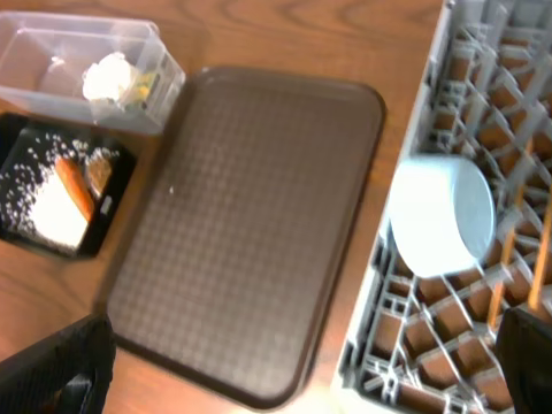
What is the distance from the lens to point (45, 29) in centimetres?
62.1

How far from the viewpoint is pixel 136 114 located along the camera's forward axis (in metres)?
0.514

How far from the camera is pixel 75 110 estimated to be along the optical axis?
1.815ft

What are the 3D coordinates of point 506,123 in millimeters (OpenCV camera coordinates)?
(263, -95, 401)

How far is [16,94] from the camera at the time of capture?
55.6 centimetres

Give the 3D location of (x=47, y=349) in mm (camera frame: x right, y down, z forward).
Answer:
(-44, 28, 77)

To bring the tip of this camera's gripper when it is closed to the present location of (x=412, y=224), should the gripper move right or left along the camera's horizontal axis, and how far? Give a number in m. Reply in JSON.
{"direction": "right", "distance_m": 0.109}

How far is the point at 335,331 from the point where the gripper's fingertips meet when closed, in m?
0.338

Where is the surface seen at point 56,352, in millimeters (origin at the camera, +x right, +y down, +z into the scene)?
(-43, 29, 78)

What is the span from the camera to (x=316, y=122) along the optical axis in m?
0.492

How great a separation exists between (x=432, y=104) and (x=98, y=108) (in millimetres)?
424

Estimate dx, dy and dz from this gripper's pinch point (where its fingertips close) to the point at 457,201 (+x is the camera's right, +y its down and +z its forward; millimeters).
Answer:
(144, -39, 205)

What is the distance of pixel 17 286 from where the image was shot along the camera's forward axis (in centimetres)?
57.7

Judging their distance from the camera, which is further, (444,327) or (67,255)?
(67,255)

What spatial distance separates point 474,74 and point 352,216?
231 mm

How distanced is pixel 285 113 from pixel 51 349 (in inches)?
18.31

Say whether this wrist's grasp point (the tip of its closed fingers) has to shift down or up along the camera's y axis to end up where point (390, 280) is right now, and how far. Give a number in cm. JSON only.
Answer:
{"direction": "down", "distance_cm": 4.6}

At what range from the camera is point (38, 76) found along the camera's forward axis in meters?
0.687

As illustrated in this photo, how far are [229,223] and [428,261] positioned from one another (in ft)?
0.862

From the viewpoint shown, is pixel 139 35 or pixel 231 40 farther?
pixel 231 40

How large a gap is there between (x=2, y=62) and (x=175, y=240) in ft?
1.415

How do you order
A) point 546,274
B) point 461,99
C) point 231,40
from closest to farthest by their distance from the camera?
1. point 546,274
2. point 461,99
3. point 231,40

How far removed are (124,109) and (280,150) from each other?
204mm

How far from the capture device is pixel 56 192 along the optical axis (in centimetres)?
59.8

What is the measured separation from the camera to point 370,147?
0.455 metres

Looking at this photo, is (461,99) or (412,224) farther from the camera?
(461,99)

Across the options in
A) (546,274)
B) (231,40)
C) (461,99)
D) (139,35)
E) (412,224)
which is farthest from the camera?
(231,40)
